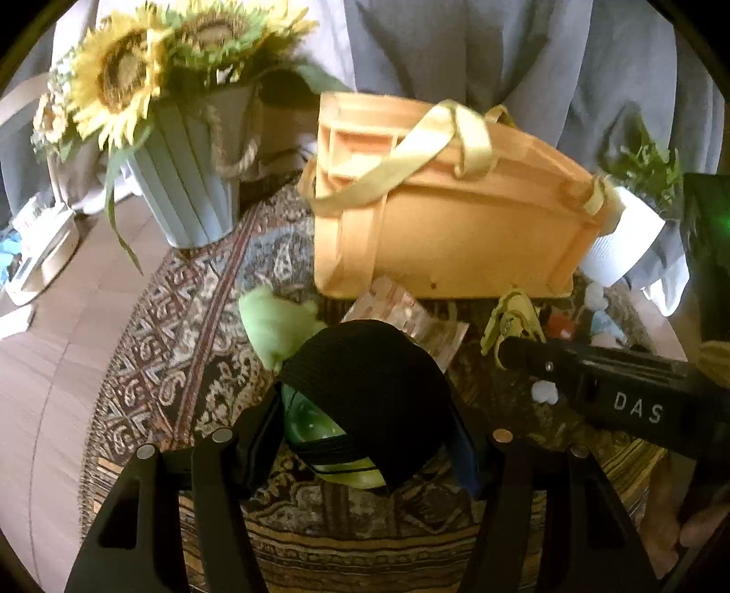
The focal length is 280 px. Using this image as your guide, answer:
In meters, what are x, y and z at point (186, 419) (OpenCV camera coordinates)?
(-0.119, 0.075, 0.153)

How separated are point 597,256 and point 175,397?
0.525 m

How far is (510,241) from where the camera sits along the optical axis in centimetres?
21.5

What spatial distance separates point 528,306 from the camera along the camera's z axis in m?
0.212

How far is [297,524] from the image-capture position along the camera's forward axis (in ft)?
0.406

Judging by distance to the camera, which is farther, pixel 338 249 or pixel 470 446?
pixel 338 249

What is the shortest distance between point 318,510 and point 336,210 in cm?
19.2

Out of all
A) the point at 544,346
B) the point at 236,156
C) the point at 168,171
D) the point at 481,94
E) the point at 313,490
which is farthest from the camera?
the point at 481,94

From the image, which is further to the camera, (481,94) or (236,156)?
(481,94)

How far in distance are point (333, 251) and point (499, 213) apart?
135mm

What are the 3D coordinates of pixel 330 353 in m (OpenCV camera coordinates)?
(-0.009, 0.013, 0.082)

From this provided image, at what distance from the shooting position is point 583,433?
170 millimetres

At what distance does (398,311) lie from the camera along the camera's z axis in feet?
0.629

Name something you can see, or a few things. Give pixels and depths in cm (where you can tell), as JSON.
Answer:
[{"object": "white plant pot", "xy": [625, 237]}, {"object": "green frog plush", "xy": [274, 319], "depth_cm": 16.1}, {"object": "orange basket", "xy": [452, 228], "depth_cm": 20.0}, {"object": "sunflower pot", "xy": [187, 183], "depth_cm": 20.0}, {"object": "patterned rug", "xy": [174, 329], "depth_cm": 19.7}, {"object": "foil snack pack", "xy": [402, 315], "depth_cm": 18.9}]

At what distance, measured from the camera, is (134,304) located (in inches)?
8.16

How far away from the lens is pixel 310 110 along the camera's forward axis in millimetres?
304

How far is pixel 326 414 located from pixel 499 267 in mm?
230

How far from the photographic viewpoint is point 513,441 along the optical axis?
70 millimetres
